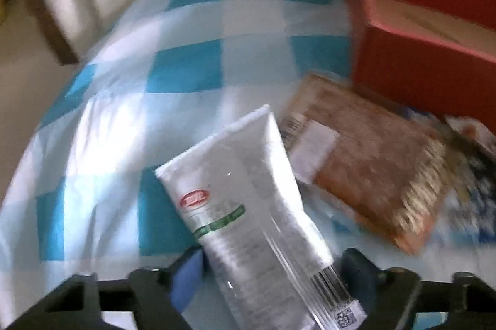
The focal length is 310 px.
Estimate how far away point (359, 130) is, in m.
0.170
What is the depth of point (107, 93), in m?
0.193
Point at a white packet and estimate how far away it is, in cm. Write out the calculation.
Location: (233, 188)
Endpoints: (213, 271), (309, 218)
Size in pixels = √((309 − 213)² + (271 − 218)²) = 110 px
Physical size ≈ 5.0 cm
Distance from the camera = focal length × physical size / size in pixels = 310 × 5.0 / 110 = 14.1 cm
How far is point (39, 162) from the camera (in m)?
0.184
